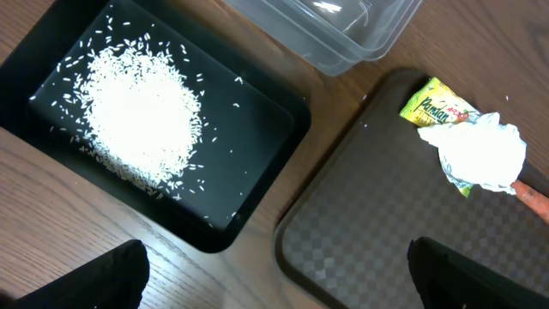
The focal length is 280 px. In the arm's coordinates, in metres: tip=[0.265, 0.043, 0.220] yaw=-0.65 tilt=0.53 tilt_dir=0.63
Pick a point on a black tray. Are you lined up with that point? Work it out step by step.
Black tray: pixel (260, 129)
Going straight down, the gripper lands at: (242, 193)
Error right in the image ≈ 0.019 m
Error up in the image ≈ 0.074 m
Image right, in the arm's axes = (cos(yaw), sin(yaw)) = (cos(-0.65), sin(-0.65)) = (0.796, -0.605)
Image up, in the arm's axes = (-sin(yaw), cos(yaw)) = (0.605, 0.796)
Move = error right × image right + error up × image up = 0.019 × (0.796, -0.605) + 0.074 × (0.605, 0.796) = (0.060, 0.047) m
Target = tip + move = (0.265, 0.043) + (0.060, 0.047) = (0.325, 0.090) m
Length of the move = √(0.060² + 0.047²) = 0.076 m
Lined up (within 0.02 m)? 0.076 ≥ 0.02, so no
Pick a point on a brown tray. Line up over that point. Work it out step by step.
Brown tray: pixel (380, 200)
Going straight down, the gripper lands at: (242, 193)
Error right in the image ≈ 0.168 m
Error up in the image ≈ -0.009 m
Image right, in the arm's axes = (cos(yaw), sin(yaw)) = (cos(-0.65), sin(-0.65)) = (0.796, -0.605)
Image up, in the arm's axes = (-sin(yaw), cos(yaw)) = (0.605, 0.796)
Move = error right × image right + error up × image up = 0.168 × (0.796, -0.605) + (-0.009) × (0.605, 0.796) = (0.128, -0.109) m
Target = tip + move = (0.265, 0.043) + (0.128, -0.109) = (0.393, -0.066) m
Length of the move = √(0.128² + (-0.109)²) = 0.168 m
Lined up before the move (within 0.02 m)? 0.168 ≥ 0.02, so no
